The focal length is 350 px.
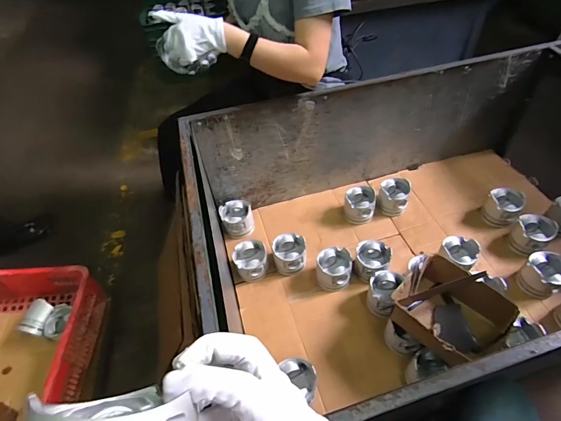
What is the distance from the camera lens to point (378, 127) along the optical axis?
1036mm

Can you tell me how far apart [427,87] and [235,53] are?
1.772 ft

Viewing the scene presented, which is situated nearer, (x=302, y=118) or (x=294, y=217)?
(x=302, y=118)

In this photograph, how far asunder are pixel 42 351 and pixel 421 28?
5.941 ft

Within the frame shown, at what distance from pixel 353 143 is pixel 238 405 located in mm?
980

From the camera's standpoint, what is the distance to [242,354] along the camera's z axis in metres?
0.243

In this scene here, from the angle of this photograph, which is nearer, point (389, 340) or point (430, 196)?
point (389, 340)

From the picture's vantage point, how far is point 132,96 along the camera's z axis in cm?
238.0

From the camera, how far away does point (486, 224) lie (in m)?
0.991

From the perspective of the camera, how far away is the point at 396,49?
4.901ft

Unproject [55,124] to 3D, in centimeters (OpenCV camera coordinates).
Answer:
(-138.4, -53.1, 220.8)

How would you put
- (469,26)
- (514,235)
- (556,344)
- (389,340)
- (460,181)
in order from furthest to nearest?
(469,26) → (460,181) → (514,235) → (389,340) → (556,344)

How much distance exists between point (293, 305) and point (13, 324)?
0.878m

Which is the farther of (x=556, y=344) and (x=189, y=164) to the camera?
(x=189, y=164)

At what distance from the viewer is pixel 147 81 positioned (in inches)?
94.69

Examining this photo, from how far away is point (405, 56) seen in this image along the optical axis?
151.5 centimetres

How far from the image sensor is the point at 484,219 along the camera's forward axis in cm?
99.3

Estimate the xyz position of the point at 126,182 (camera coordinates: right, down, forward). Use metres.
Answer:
(-0.700, -0.129, 1.617)

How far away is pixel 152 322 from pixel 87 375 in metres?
0.395

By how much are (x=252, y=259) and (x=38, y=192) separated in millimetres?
1060

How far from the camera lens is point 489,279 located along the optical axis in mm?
827

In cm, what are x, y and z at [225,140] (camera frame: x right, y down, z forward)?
(-14.3, -18.5, 92.8)

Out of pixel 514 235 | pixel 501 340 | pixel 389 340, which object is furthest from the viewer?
pixel 514 235
